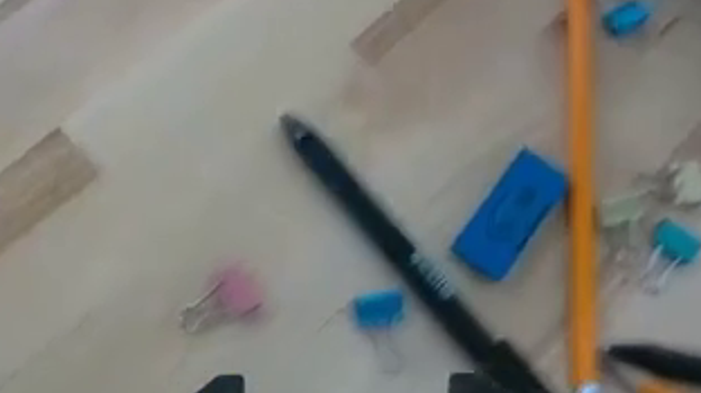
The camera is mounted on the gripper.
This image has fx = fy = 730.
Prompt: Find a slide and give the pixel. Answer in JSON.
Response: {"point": null}

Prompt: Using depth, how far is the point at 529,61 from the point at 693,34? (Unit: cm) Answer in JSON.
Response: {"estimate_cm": 6.7}

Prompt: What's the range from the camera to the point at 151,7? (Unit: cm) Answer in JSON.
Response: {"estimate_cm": 26.4}

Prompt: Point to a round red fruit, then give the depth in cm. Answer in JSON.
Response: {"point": null, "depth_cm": null}

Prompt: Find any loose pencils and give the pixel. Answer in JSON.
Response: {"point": [578, 160]}

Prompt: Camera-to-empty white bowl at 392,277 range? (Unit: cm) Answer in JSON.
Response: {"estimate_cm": null}

